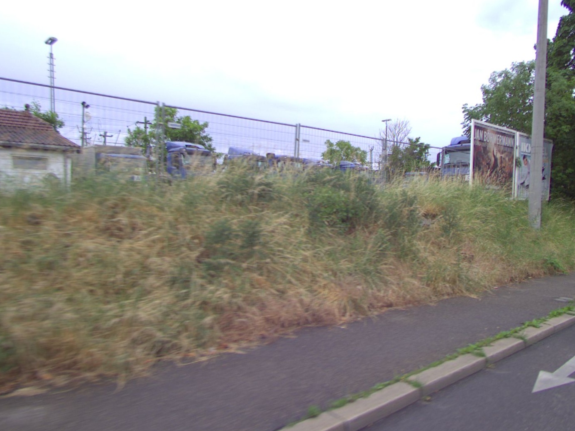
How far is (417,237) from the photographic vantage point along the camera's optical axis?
25.8ft

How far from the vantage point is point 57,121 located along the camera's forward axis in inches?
992

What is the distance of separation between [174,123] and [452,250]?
6429 mm

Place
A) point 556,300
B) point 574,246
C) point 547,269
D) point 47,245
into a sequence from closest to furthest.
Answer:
point 47,245 → point 556,300 → point 547,269 → point 574,246

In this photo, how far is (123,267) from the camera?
4.85 metres

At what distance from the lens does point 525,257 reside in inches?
393

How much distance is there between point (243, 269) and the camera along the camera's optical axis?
19.4ft

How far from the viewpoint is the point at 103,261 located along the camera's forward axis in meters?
4.75

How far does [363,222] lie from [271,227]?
2.39 metres

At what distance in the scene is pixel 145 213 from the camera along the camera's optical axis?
622 cm

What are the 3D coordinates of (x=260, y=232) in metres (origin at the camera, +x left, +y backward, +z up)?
(0.40, -6.26, -0.25)

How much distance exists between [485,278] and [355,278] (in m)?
3.36

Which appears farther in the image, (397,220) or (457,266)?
(397,220)

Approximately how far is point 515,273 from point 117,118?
8993 millimetres

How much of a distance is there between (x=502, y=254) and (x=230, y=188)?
7.26m

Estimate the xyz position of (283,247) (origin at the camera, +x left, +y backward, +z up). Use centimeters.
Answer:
(7, -662, -50)

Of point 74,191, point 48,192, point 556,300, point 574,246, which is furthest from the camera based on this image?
point 574,246

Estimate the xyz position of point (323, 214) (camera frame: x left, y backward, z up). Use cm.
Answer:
(-68, -775, 1)

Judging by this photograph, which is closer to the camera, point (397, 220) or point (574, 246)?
point (397, 220)

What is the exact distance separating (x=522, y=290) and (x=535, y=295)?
519mm

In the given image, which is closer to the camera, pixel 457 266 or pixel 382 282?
pixel 382 282

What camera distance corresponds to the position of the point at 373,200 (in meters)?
9.08

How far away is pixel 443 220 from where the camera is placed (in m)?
9.43
